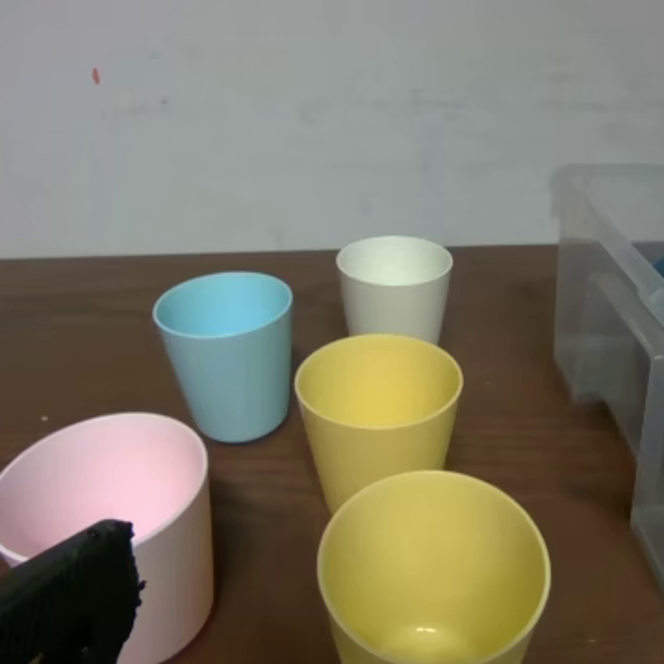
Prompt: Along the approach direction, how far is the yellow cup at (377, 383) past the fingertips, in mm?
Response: That'd be 204 millimetres.

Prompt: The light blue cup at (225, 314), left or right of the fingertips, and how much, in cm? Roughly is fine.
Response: 11 centimetres to the left, roughly.

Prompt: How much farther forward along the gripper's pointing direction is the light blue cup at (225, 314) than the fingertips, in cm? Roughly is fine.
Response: 26 centimetres along the approach axis.

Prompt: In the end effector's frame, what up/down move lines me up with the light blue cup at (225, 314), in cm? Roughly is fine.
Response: It's 8 centimetres down in the gripper's frame.

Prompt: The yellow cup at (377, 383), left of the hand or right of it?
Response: Left!

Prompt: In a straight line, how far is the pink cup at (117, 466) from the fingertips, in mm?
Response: Something like 208 millimetres.

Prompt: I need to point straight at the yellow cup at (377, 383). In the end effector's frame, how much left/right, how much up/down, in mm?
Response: Go 18 millimetres to the left and 91 millimetres down.

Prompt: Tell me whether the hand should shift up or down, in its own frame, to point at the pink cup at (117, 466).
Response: In the tool frame, pointing straight at the pink cup at (117, 466) requires the gripper to move down.

